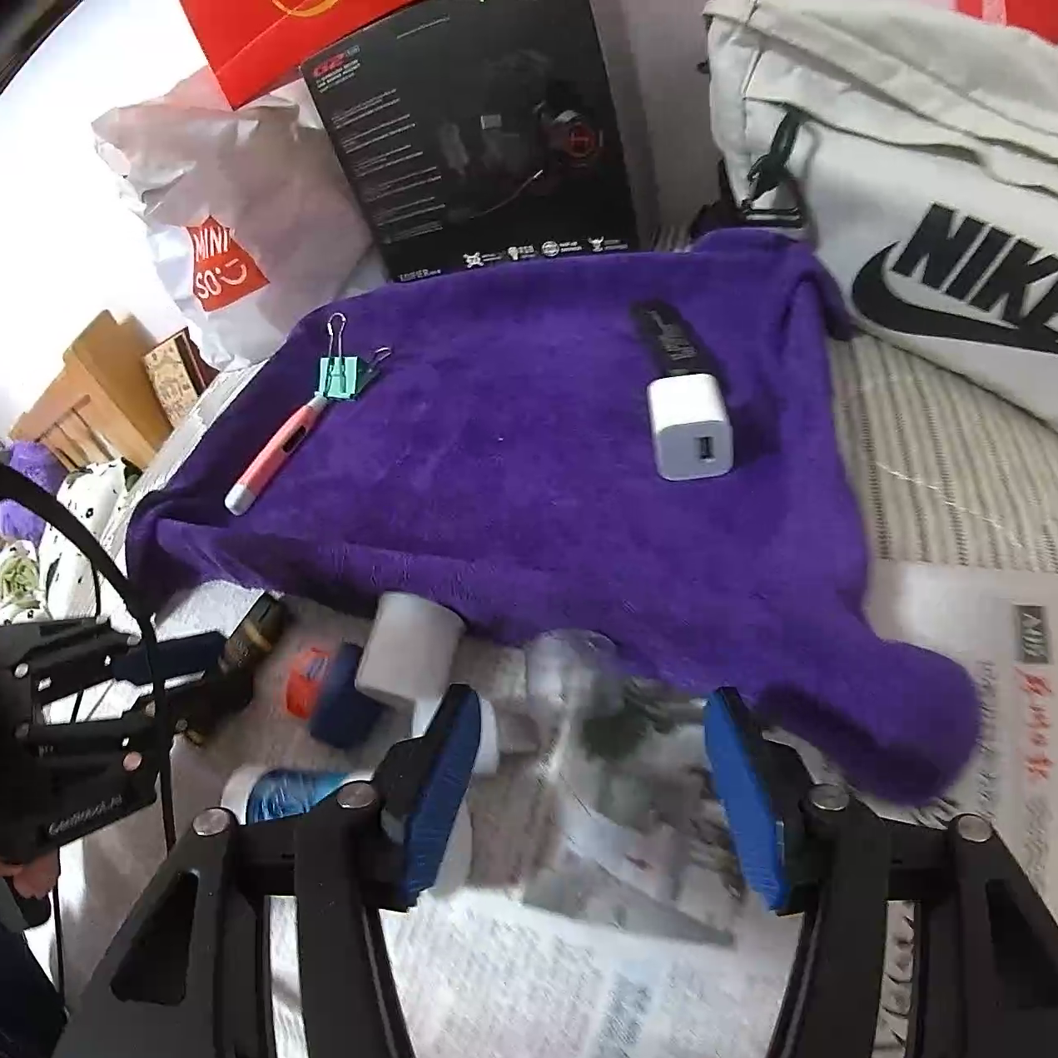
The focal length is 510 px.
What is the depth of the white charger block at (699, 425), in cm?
17.0
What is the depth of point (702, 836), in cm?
12.2
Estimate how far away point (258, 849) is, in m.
0.06
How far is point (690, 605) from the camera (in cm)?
12.0
